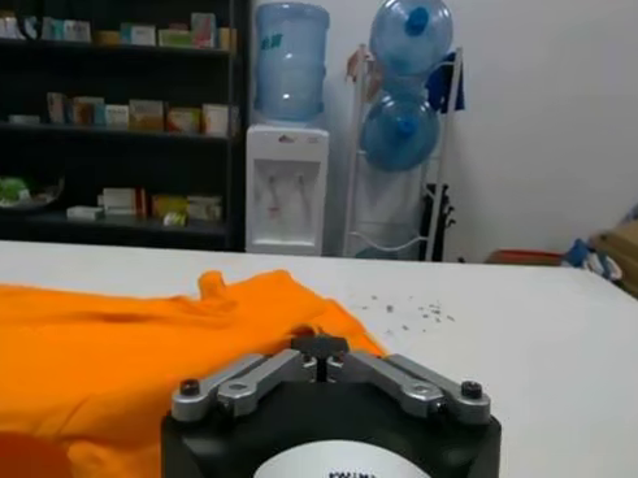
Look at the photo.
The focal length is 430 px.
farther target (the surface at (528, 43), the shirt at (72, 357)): The surface at (528, 43).
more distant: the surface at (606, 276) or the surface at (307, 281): The surface at (606, 276).
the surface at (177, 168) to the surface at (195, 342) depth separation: 1.5m.
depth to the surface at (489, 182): 2.0m.
